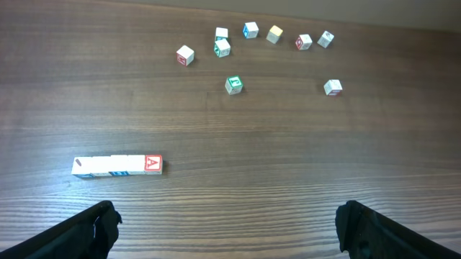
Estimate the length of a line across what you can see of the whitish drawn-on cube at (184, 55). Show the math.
Real size ≈ 3.9 cm
Edges: (178, 51), (192, 60)
Size in the image = sqrt((192 - 178)^2 + (60 - 51)^2) = 17 px
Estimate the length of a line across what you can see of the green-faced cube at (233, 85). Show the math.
Real size ≈ 4.2 cm
Edges: (229, 77), (238, 93)
Size in the image = sqrt((238 - 229)^2 + (93 - 77)^2) = 18 px
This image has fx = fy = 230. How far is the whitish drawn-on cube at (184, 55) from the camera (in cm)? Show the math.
Depth = focal length * real size / size in the image = 230 * 3.9 / 17 = 52.8 cm
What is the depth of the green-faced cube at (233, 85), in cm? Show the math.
Depth = focal length * real size / size in the image = 230 * 4.2 / 18 = 53.7 cm
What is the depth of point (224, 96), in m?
0.554
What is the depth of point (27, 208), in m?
0.394
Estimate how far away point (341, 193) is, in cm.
50.7
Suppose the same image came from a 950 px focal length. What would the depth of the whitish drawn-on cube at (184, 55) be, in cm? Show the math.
Depth = focal length * real size / size in the image = 950 * 3.9 / 17 = 217.9 cm
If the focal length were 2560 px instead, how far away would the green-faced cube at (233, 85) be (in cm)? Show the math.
Depth = focal length * real size / size in the image = 2560 * 4.2 / 18 = 597.3 cm
